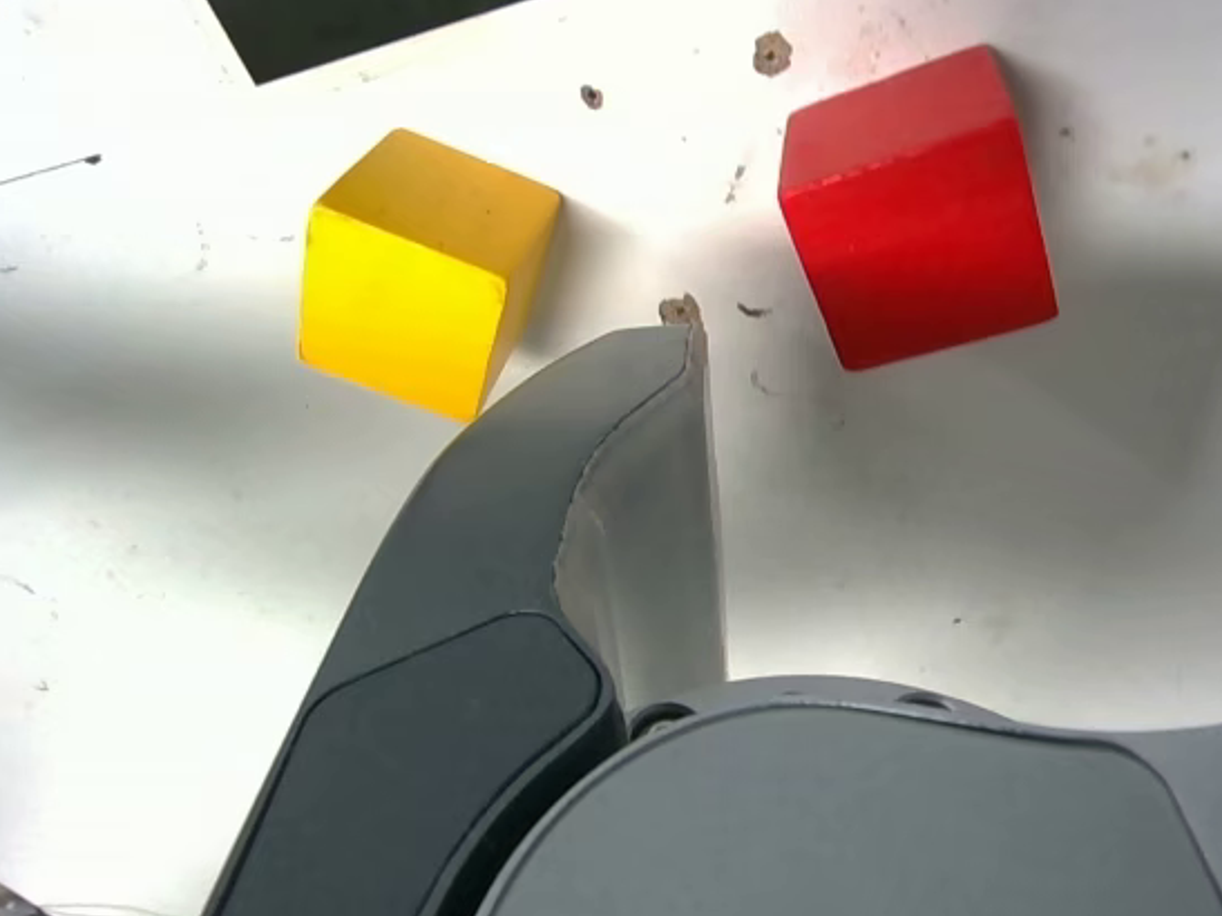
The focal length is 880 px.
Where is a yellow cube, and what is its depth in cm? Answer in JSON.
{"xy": [425, 246], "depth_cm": 16.5}
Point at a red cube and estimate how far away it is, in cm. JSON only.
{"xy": [908, 199], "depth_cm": 14.5}
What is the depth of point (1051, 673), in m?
0.277
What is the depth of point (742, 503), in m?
0.250
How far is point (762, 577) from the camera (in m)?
0.268
